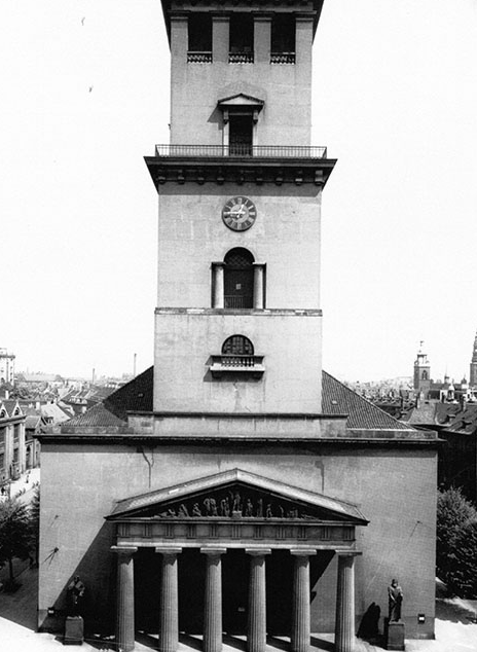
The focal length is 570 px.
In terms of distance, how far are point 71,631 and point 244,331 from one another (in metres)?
15.8

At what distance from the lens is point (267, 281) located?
93.4 ft

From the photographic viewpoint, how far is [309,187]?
2822 centimetres

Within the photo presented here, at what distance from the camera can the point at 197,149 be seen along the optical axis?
92.8 feet

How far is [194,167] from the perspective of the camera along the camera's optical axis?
27800 mm

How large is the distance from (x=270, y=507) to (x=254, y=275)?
11.0 metres

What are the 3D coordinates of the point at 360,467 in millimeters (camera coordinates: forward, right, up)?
(27636, 5863, -6798)

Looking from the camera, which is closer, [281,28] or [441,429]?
[281,28]

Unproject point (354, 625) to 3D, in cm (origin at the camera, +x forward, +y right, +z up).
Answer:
(2558, 512, -1327)

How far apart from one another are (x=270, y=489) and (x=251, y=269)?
418 inches

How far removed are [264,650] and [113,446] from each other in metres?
11.2

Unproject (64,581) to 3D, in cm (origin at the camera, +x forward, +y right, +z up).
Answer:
(2753, -833, -1220)

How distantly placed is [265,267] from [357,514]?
12.3m

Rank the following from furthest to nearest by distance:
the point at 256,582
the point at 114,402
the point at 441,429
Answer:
1. the point at 441,429
2. the point at 114,402
3. the point at 256,582

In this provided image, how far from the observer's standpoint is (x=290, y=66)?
2844cm

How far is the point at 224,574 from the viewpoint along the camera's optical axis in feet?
89.7

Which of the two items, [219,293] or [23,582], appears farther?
[23,582]

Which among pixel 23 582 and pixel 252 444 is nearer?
pixel 252 444

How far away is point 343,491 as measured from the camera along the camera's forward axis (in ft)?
90.4

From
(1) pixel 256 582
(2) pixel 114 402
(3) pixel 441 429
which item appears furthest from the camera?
(3) pixel 441 429

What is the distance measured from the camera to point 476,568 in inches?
1178

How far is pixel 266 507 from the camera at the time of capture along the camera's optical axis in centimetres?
2510

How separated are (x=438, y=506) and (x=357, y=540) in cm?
1174
